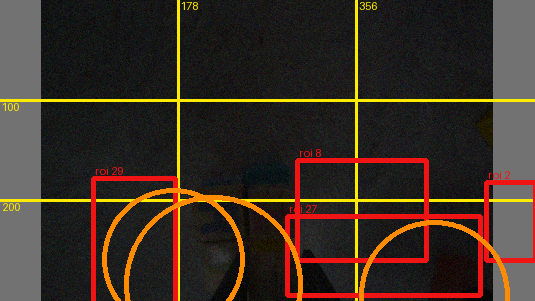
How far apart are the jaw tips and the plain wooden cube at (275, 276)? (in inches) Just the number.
0.6
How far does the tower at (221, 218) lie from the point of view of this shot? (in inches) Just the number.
4.0
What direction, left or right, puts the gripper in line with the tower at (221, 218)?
left
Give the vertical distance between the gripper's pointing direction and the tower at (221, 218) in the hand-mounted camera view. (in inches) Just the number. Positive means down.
-0.5
